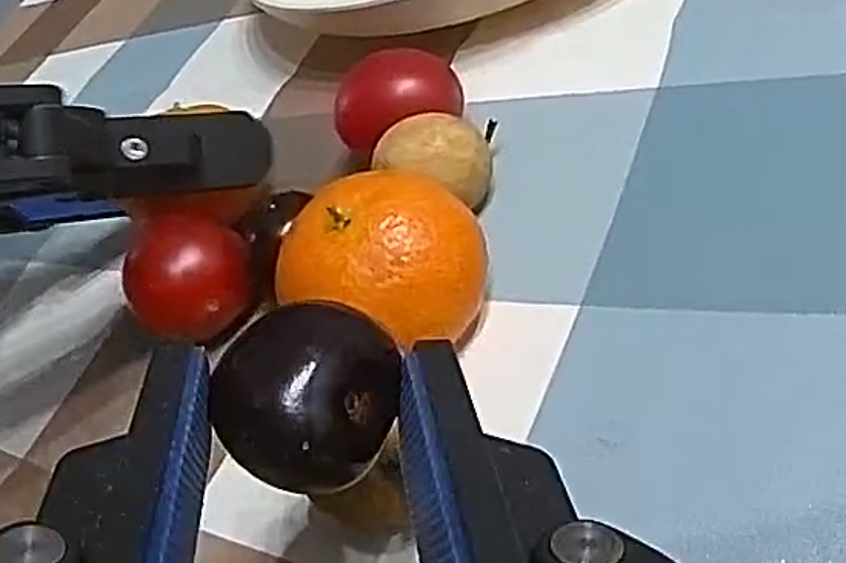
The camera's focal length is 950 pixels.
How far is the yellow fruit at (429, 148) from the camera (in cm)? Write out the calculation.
Real span ≈ 2.5 cm
Edge pixels: (388, 131), (491, 175)
Span in the image = √((491 − 388)² + (175 − 131)²) = 112 px
Depth = focal length × real span / span in the image = 950 × 2.5 / 112 = 21.2 cm
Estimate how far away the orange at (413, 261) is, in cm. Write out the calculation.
Real span ≈ 3.9 cm
Edge pixels: (295, 220), (484, 287)
Span in the image = √((484 − 295)² + (287 − 220)²) = 201 px
Depth = focal length × real span / span in the image = 950 × 3.9 / 201 = 18.4 cm
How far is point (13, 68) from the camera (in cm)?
49.2
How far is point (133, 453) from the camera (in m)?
0.094
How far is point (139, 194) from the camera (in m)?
0.220
